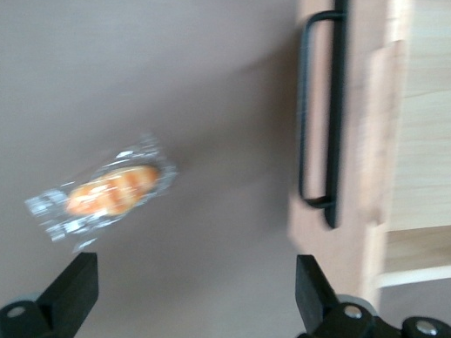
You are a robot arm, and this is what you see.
(1) Estimate the width of the orange bread roll: is it above 3 inches?
Solution: No.
(2) Tell me: is the handle closer to or farther from the camera than the orange bread roll?
Solution: closer
(3) Direction check: does moving the orange bread roll to the handle mean going left or right in the image?
Solution: right
(4) Down or up in the picture: which way must the handle go to end up at the orange bread roll?
Solution: down
